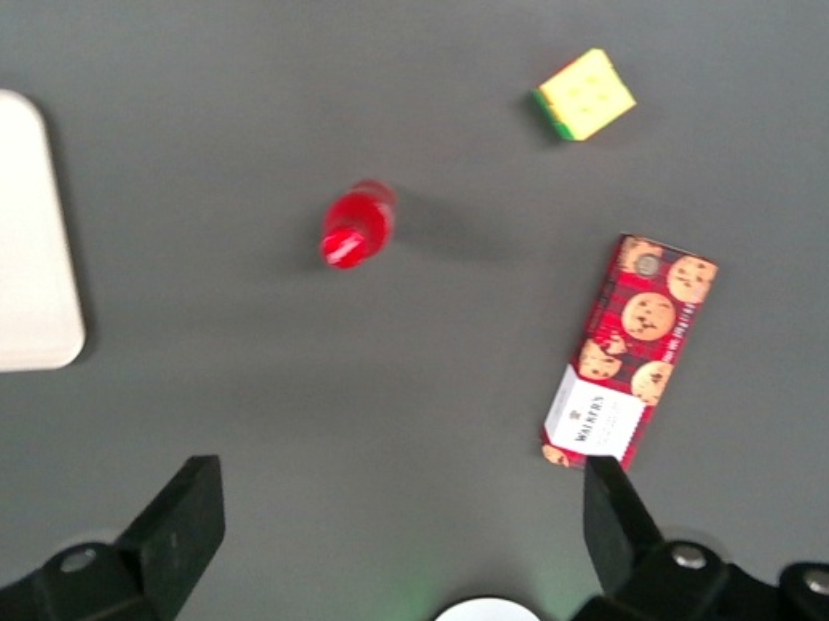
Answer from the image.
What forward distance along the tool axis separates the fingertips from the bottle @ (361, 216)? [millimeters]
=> 317
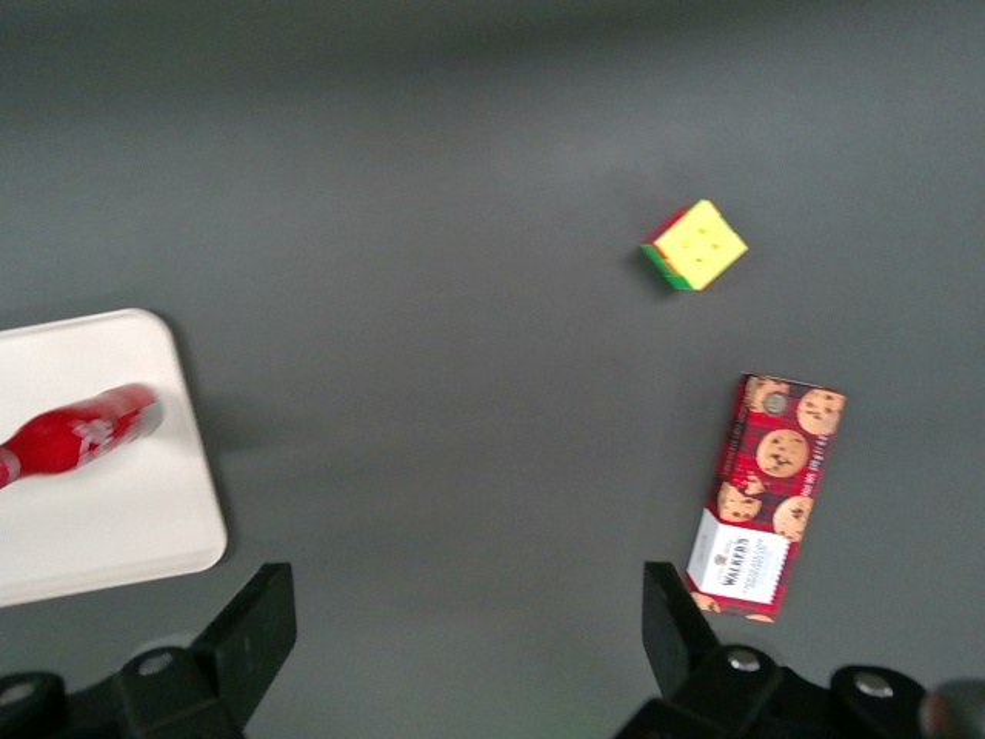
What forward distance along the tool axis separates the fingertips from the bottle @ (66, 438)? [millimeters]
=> 291
